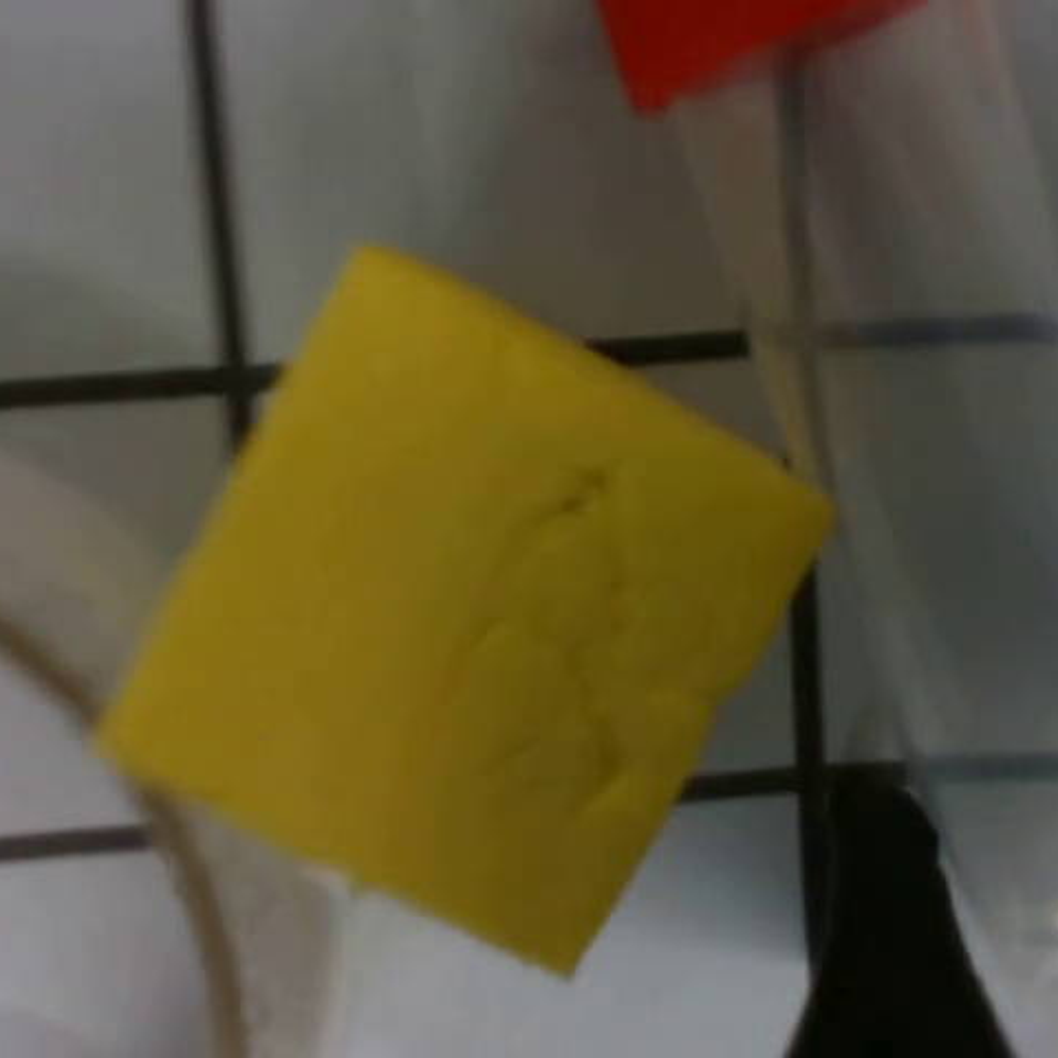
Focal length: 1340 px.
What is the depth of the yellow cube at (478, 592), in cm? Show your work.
Actual span ~ 3.7 cm
Edges: (331, 867), (603, 360)
Span in pixels = sqrt((603 - 331)**2 + (867 - 360)**2) = 575 px
Distance = focal length * actual span / span in pixels = 1340 * 3.7 / 575 = 8.6 cm
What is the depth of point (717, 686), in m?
0.090
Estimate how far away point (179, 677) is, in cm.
8.4
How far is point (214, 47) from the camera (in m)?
0.111
